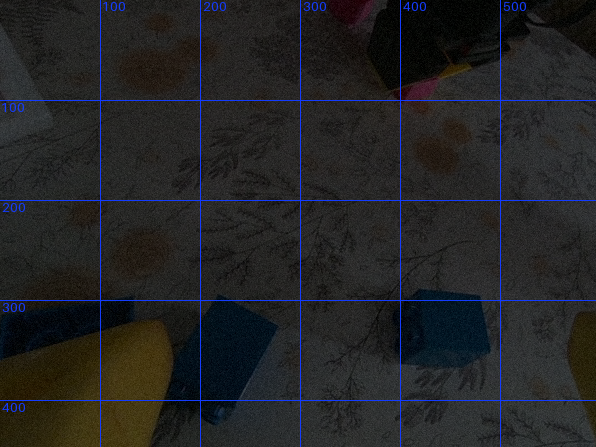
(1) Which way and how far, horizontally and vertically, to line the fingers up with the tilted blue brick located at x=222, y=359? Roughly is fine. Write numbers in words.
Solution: left: six centimetres; down: eight centimetres
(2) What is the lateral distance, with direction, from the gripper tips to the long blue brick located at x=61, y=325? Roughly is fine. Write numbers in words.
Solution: left: thirteen centimetres
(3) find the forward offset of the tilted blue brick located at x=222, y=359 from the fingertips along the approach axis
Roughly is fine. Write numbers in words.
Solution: six centimetres
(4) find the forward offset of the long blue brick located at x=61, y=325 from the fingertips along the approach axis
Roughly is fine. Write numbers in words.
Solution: seven centimetres
